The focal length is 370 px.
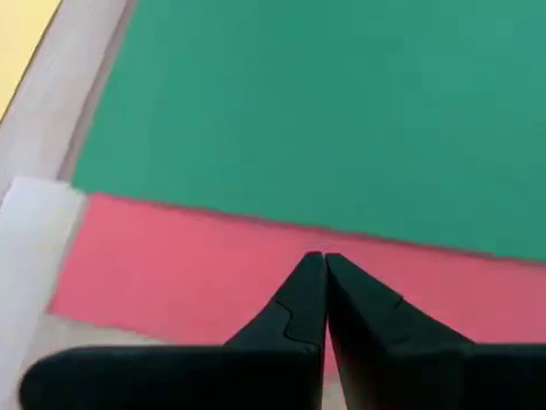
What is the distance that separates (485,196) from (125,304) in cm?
15.8

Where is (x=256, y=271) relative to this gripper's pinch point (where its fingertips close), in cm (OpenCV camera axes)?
(-2.3, 0.9, 4.7)

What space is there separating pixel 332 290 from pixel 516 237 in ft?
0.33

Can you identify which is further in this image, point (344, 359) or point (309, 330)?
point (344, 359)

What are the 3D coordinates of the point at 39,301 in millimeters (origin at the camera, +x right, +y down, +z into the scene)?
(-104, 43, 169)

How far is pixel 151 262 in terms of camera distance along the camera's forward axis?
165 mm

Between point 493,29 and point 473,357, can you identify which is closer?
point 473,357

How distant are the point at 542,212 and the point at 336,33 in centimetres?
12.6

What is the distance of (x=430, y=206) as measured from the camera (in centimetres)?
15.0

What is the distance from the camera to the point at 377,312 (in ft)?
0.22

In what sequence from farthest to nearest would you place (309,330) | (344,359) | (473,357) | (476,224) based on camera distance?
(476,224)
(344,359)
(309,330)
(473,357)

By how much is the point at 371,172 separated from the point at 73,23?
19.6 cm

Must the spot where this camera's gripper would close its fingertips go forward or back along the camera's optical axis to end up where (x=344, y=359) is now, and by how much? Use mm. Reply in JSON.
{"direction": "back", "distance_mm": 28}

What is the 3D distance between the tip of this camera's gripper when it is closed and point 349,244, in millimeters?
46

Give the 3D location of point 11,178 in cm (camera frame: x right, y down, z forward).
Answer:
(-13.3, -1.4, 19.4)

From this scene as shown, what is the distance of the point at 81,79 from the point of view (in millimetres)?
207

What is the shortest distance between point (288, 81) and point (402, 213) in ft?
0.28

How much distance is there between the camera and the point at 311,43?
188 mm

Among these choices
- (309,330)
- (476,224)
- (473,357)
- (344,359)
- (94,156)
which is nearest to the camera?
(473,357)

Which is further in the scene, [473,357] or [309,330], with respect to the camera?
[309,330]

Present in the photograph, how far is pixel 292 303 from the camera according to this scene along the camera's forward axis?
71mm

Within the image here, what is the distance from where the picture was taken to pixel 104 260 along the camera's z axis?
0.17 m

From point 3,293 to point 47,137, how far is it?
0.08 meters

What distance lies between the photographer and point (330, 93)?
0.18 metres

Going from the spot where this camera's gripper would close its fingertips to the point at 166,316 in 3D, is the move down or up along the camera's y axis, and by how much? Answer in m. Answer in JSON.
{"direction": "down", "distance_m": 0.027}

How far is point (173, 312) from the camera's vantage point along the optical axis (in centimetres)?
15.6

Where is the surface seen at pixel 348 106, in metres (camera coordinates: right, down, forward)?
(0.036, -0.046, 0.172)
